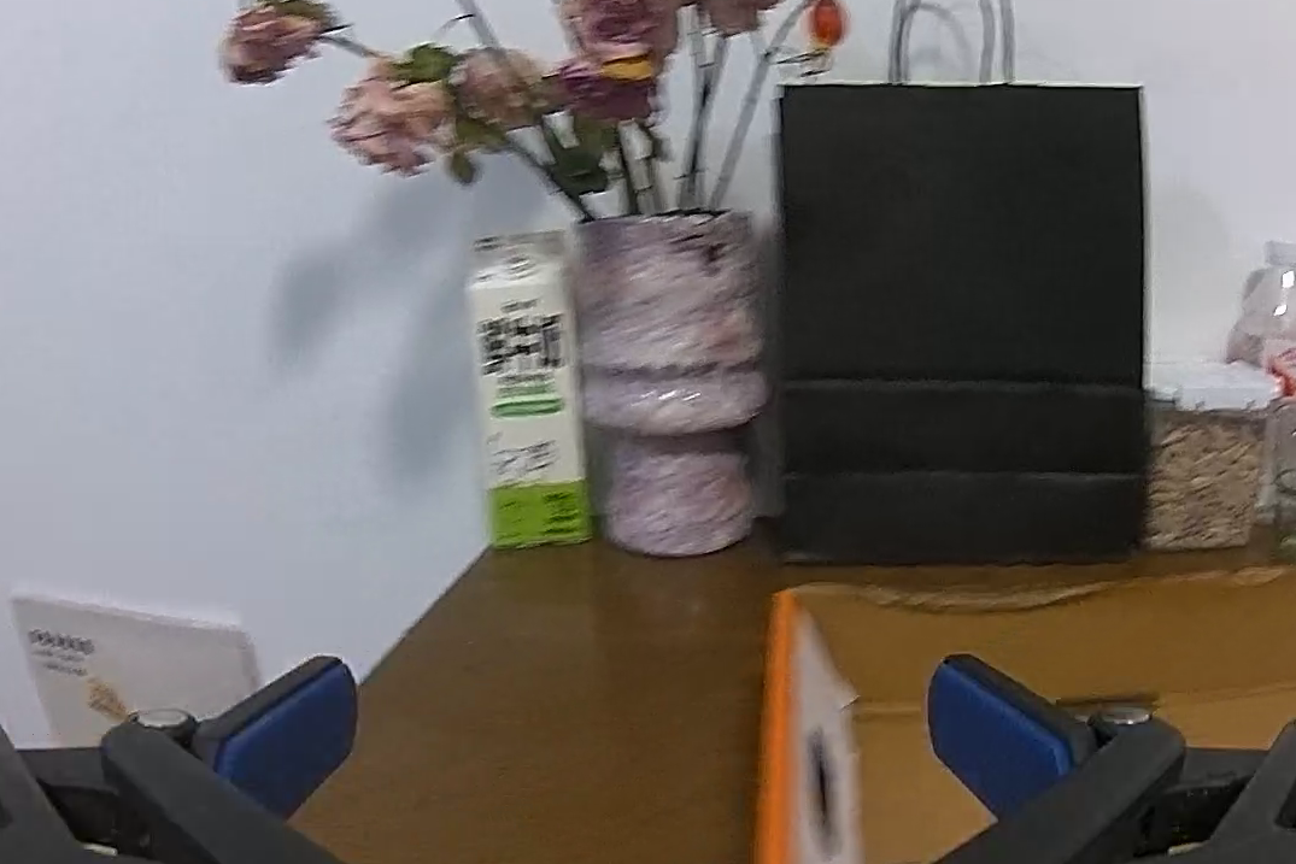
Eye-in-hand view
Would the milk carton go between two walls 4.2 inches apart? Reply YES or NO.
Answer: YES.
What's the distance between the cardboard box @ (1237, 654) and the milk carton @ (520, 274) (inches)? Number only.
Answer: 20.9
Please estimate the real-world length of the milk carton, taking its longest visible dimension. Give it in inches. Number only.
Answer: 9.2
